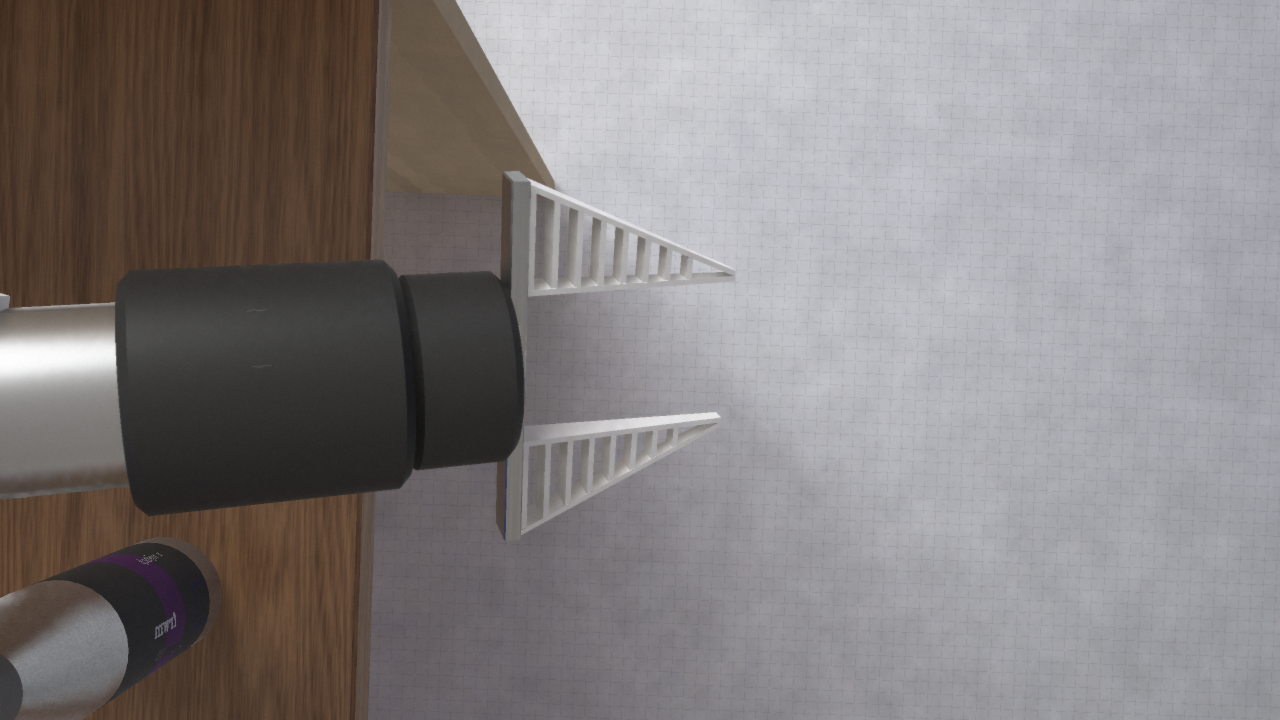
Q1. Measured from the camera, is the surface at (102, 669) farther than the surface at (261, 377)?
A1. yes

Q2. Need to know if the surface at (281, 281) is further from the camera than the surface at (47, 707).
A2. no

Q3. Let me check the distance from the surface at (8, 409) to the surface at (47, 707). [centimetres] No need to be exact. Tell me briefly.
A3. It's about 15 centimetres.

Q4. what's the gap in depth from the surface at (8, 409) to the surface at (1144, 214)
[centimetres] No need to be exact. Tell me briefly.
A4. About 110 centimetres further away.

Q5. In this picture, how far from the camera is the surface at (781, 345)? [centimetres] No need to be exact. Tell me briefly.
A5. It's 140 centimetres away.

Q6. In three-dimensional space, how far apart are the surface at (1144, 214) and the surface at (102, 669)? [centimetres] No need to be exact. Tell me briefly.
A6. Looks like 132 centimetres.

